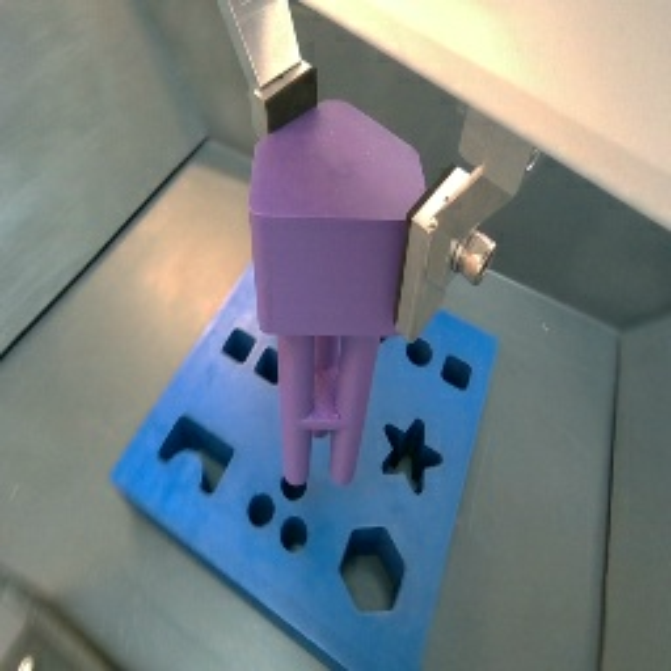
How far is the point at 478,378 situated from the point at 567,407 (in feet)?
0.378

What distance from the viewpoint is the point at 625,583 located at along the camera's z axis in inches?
11.71

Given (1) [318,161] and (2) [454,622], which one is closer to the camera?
(1) [318,161]

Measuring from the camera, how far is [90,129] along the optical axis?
0.461 metres

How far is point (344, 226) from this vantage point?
0.111 meters

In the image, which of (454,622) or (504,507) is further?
(504,507)

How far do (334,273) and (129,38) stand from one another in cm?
52.3

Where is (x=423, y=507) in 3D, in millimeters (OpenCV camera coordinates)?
(67, 90, 286)

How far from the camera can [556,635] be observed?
0.971 ft

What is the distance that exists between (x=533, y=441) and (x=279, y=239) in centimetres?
33.4

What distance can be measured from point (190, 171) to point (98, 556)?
362 millimetres

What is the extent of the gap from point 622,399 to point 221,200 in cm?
45.9

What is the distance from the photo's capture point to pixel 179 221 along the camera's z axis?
1.593 ft

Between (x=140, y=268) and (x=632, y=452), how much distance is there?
1.621ft

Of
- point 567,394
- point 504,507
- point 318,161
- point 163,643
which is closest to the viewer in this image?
point 318,161

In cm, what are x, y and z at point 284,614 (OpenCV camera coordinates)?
(-2.7, 13.0, 25.2)

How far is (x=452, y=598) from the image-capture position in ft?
1.000

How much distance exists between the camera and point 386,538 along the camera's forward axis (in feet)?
0.928

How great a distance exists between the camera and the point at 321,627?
0.249 metres

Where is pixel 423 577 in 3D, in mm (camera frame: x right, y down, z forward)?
(62, 118, 265)

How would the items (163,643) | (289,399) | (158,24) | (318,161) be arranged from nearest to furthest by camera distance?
(318,161) < (289,399) < (163,643) < (158,24)

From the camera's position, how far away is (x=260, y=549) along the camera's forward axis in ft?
0.885

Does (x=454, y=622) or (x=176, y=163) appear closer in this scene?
(x=454, y=622)
